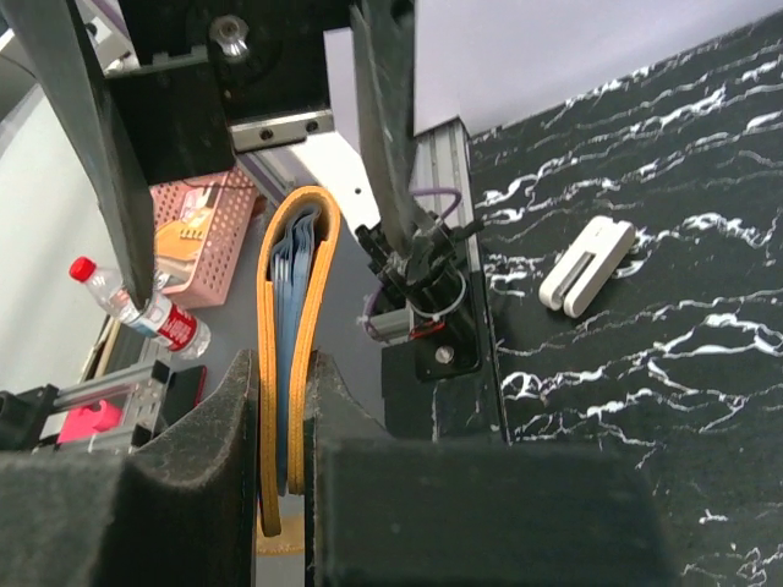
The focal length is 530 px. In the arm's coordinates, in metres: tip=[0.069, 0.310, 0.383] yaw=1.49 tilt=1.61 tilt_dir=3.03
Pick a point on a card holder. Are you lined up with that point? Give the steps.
Card holder: pixel (293, 294)
Going straight down, the gripper lands: below the picture
Offset right in the picture ≈ 0.019 m
Offset up in the picture ≈ -0.003 m
Picture right, in the arm's axes = (cos(yaw), sin(yaw)) = (cos(1.49), sin(1.49)) = (0.081, 0.997)
Picture up, in the arm's axes = (-sin(yaw), cos(yaw)) = (-0.997, 0.081)
Move = offset right × picture right + offset up × picture up = 0.019 × (0.081, 0.997) + (-0.003) × (-0.997, 0.081) = (0.005, 0.019) m
New position = tip + move = (0.069, 0.310) + (0.005, 0.019) = (0.074, 0.329) m
Length of the move = √(0.005² + 0.019²) = 0.01965 m
Lined up (within 0.02 m)? 0.01965 < 0.02, so yes
